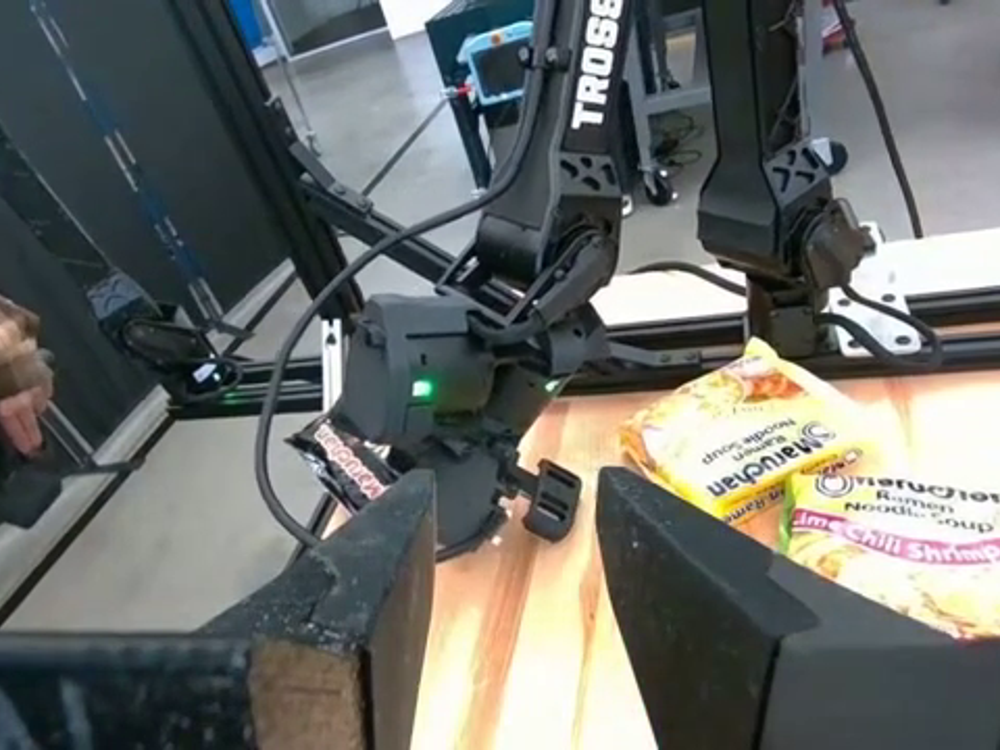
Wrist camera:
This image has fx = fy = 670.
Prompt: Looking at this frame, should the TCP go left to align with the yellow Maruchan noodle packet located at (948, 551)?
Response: no

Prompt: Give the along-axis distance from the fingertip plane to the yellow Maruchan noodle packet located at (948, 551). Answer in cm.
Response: 19.4 centimeters

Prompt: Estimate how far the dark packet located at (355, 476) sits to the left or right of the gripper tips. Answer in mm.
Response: 64 millimeters to the left

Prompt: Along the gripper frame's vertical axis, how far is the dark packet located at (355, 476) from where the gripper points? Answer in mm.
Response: 130 millimeters down

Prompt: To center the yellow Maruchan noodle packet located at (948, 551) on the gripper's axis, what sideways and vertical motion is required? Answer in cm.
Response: 24.7 centimeters to the right, then 14.7 centimeters down

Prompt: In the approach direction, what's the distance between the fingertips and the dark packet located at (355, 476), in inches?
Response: 9.6 inches

